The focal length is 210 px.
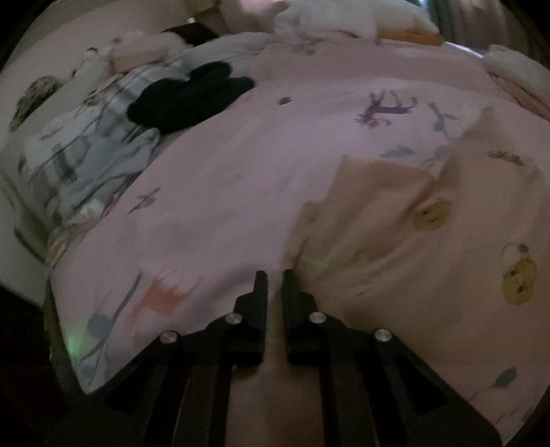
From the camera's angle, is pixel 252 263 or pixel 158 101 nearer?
pixel 252 263

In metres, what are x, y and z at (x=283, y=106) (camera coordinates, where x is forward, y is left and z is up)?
(0.293, -0.012, 0.185)

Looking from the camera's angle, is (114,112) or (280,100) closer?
(280,100)

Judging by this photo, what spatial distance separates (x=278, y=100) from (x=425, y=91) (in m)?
0.255

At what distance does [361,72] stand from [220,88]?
0.325 meters

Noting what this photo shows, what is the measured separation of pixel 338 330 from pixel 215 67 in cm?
56.4

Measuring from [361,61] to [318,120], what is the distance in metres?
0.314

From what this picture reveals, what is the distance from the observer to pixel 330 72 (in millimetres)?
380

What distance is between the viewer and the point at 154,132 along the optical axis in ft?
1.237

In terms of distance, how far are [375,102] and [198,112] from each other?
1.197 ft

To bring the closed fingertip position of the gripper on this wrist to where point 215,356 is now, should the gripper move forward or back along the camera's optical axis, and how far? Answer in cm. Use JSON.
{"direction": "back", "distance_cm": 6.9}

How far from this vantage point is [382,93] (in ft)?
0.794

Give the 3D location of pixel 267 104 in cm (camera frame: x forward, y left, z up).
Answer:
(32.8, 1.4, 21.2)

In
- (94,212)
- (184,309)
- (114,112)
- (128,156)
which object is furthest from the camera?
(114,112)

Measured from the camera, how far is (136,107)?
387mm

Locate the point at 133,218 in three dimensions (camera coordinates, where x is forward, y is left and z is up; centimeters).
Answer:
(20.8, 16.5, 0.8)

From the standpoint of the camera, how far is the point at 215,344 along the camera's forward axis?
0.220ft

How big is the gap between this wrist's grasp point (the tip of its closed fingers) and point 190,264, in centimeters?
6.1

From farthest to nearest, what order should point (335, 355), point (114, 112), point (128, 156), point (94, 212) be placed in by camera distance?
point (114, 112)
point (128, 156)
point (94, 212)
point (335, 355)

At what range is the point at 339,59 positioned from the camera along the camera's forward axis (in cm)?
37.3

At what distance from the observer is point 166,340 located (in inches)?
2.52

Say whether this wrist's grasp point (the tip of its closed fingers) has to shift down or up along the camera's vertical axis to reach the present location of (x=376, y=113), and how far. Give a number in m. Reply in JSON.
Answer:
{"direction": "up", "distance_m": 0.167}

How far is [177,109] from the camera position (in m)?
0.388

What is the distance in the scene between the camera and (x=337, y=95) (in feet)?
0.883

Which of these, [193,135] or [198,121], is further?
[198,121]

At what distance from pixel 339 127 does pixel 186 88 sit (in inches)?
15.53

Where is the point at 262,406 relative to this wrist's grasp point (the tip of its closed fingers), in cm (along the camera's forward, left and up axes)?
(-6.1, 0.7, -4.5)
